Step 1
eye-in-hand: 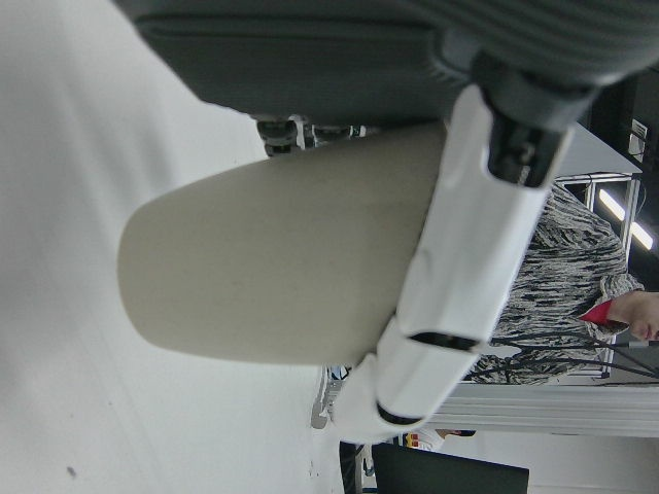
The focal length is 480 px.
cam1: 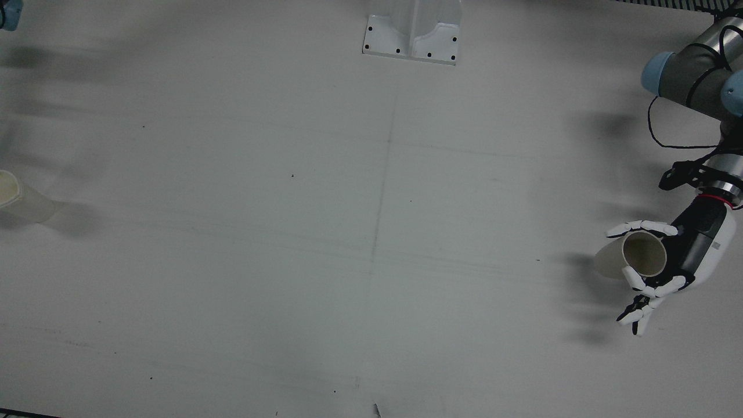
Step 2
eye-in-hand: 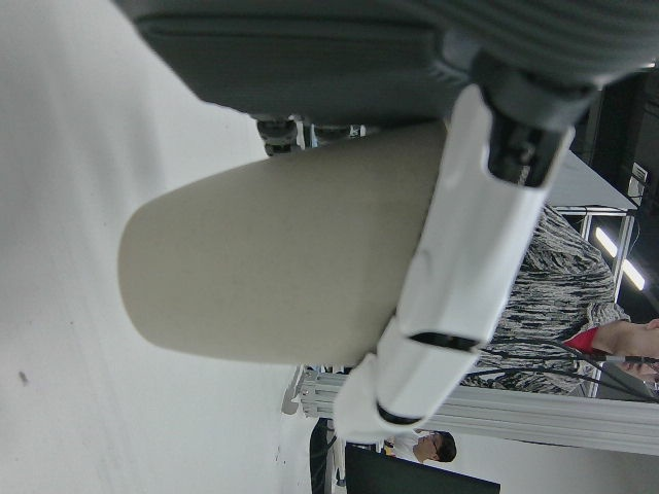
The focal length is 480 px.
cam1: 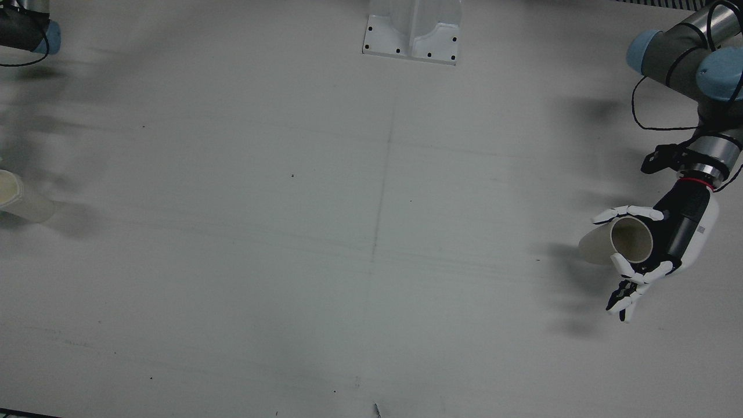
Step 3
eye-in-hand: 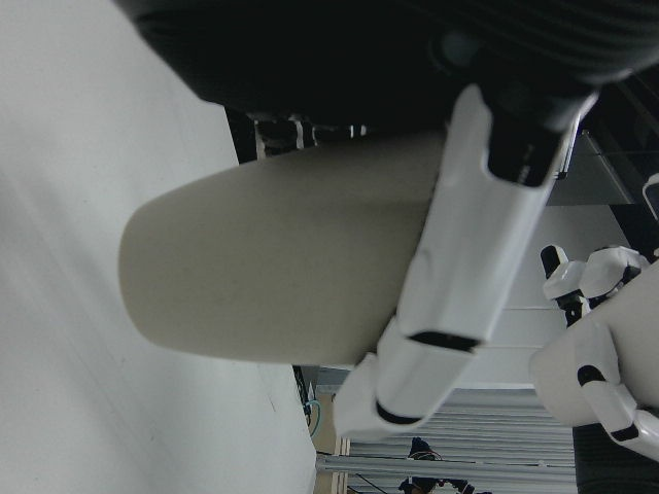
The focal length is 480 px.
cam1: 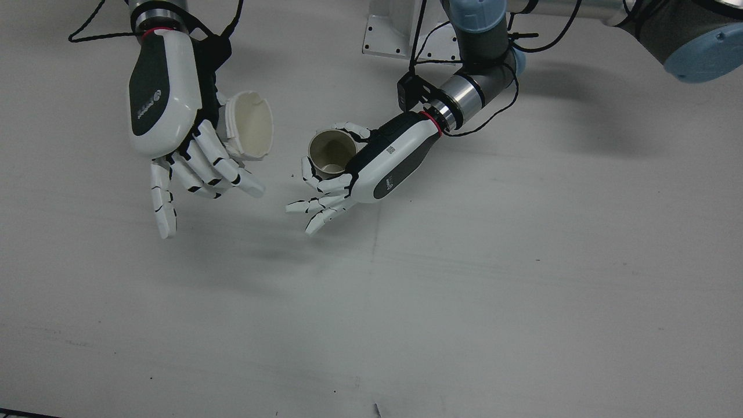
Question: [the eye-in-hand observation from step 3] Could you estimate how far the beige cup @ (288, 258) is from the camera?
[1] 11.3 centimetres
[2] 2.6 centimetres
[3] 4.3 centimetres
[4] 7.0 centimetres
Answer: 1

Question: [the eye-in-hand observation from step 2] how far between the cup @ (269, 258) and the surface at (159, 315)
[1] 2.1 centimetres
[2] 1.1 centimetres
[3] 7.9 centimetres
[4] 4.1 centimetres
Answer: 4

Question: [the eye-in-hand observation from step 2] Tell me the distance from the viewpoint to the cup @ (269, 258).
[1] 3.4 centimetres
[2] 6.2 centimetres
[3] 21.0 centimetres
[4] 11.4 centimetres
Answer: 4

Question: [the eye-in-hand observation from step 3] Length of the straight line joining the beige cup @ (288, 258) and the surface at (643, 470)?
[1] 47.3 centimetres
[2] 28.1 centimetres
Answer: 2

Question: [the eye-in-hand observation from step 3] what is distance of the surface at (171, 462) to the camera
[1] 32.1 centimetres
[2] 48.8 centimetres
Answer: 2

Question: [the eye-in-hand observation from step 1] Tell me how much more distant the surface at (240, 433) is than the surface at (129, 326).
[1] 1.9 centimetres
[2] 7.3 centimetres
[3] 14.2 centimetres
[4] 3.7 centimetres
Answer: 3

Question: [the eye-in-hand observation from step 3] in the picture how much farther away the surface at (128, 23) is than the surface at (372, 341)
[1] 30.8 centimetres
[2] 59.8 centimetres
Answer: 1

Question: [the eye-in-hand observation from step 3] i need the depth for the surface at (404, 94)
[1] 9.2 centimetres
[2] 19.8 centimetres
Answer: 1

